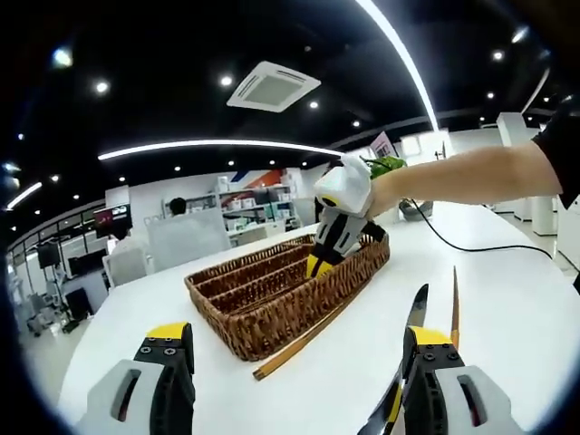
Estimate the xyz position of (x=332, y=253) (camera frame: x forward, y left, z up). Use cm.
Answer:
(28.7, -4.9, -2.8)

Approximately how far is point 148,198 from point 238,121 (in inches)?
102.48

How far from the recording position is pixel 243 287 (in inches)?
9.32

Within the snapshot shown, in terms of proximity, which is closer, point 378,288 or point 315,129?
point 378,288

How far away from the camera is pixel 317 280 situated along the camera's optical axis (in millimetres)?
207

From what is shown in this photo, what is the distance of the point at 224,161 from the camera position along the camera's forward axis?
13.845ft

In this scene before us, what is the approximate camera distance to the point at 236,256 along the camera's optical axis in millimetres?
756

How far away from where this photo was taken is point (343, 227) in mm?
298

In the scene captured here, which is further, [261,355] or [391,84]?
[391,84]

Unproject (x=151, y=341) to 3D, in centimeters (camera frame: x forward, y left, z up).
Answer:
(6.4, 7.6, -5.4)

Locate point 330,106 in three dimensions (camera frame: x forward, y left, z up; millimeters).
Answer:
(2718, -519, 2208)

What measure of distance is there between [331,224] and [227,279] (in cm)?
19.8

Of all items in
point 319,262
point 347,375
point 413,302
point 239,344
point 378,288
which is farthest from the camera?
point 319,262

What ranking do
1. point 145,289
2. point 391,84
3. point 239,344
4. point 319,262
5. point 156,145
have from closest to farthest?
point 239,344, point 319,262, point 145,289, point 391,84, point 156,145

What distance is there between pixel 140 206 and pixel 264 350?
14.878ft

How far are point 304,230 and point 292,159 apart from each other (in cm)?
441.3

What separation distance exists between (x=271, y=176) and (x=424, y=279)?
5.15m

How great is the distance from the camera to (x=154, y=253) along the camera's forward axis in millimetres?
778

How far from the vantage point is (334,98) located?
97.25 inches

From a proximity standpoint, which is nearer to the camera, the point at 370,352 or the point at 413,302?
the point at 370,352

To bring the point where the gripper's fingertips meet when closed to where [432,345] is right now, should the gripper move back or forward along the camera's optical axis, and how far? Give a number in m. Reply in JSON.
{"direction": "back", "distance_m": 0.059}

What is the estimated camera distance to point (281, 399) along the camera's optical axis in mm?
101

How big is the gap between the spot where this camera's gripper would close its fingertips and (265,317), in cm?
5.0

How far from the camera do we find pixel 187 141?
2678 mm

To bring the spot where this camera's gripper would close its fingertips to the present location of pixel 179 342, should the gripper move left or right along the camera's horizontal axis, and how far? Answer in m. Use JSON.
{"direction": "left", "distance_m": 0.058}

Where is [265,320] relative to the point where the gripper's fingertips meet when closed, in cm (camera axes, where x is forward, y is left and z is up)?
(3.5, 2.8, -2.6)

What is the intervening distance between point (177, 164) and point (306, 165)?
3.44 m
